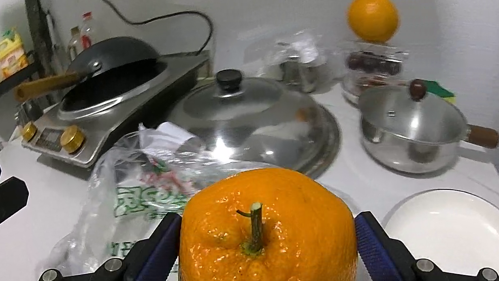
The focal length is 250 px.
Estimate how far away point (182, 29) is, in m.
0.608
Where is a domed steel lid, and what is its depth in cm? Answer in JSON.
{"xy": [250, 118], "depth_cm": 32.5}
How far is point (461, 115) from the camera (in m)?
0.278
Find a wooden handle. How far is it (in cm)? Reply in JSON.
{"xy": [482, 136], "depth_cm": 25.5}
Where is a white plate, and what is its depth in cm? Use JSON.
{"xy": [455, 230], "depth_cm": 20.1}
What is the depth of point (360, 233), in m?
0.099
